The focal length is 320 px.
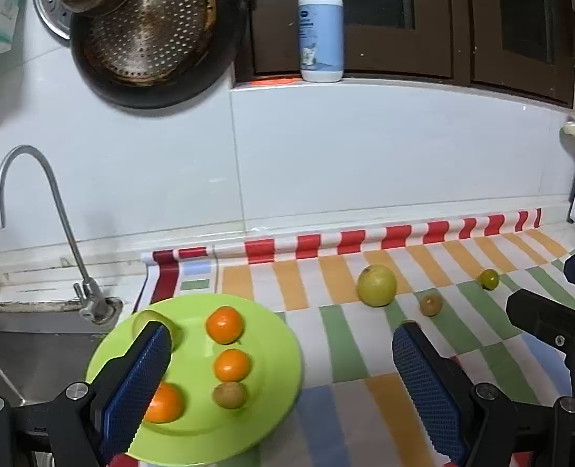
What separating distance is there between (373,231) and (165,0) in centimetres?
41.9

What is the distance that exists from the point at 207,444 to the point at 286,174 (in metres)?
0.346

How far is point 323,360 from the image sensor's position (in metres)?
0.310

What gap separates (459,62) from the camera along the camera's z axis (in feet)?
1.480

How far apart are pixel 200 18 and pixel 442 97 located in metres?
0.350

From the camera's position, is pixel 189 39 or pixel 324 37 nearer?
pixel 189 39

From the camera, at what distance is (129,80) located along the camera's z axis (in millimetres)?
317

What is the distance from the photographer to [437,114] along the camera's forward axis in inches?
16.77

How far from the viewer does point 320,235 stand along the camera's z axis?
463 millimetres

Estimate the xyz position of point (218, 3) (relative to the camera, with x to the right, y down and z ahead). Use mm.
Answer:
(-75, -257, 289)

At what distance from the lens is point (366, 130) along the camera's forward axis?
16.81 inches

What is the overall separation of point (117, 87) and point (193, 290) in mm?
285

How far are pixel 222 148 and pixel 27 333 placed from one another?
0.412 metres

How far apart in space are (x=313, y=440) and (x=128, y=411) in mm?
211

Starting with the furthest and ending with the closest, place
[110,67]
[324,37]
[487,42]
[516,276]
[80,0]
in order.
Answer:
1. [487,42]
2. [516,276]
3. [324,37]
4. [110,67]
5. [80,0]

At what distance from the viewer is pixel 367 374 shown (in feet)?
0.951

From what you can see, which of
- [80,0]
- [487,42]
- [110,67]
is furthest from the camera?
[487,42]

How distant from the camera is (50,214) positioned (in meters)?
0.414

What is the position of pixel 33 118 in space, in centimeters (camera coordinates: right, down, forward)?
(-36.8, -17.0, 34.1)

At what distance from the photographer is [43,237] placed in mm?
429

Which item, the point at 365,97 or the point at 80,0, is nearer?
the point at 80,0

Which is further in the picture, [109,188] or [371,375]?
[109,188]

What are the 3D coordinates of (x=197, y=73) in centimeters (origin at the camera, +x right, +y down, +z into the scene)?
(-10.4, -18.8, 33.6)
